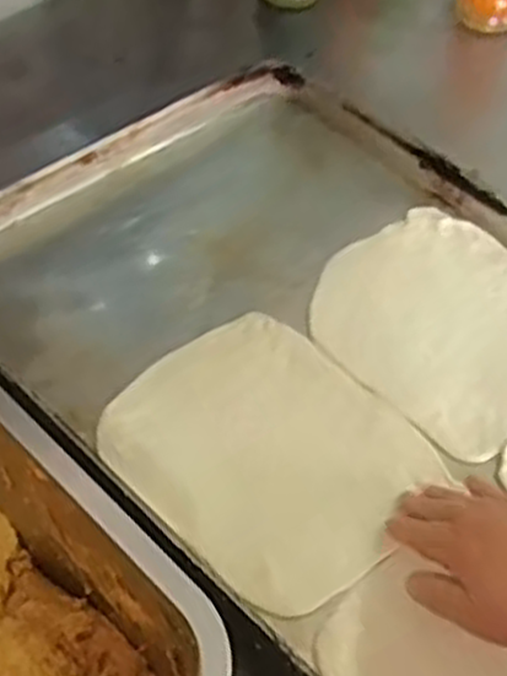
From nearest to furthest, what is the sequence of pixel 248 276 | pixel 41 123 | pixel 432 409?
pixel 432 409 < pixel 248 276 < pixel 41 123

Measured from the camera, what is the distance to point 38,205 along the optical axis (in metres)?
0.723

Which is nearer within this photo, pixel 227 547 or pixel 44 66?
pixel 227 547

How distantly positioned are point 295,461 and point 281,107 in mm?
369

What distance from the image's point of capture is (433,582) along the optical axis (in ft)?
1.607

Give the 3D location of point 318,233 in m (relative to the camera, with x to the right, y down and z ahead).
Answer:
(0.052, -0.083, 0.757)

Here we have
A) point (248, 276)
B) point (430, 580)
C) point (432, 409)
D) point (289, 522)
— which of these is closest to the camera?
point (430, 580)

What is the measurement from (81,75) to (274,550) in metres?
0.594

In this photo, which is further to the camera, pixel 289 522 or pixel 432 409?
pixel 432 409

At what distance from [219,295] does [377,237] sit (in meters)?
0.139

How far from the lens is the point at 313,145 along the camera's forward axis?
81.9 cm

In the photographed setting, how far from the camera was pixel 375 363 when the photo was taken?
649 mm

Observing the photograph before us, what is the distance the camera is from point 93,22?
0.981m

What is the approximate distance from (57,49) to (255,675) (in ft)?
2.215

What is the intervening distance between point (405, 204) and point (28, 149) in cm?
37.1

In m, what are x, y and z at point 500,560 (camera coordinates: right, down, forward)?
(0.125, 0.112, 0.458)

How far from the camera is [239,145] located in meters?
0.793

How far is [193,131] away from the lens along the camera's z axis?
0.781m

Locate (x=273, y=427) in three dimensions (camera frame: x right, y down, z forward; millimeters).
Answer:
(13, 60, 608)

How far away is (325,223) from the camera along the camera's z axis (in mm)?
768

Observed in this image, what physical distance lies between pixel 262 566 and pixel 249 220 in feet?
1.006

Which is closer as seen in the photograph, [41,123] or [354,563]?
[354,563]

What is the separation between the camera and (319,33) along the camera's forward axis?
1110 millimetres
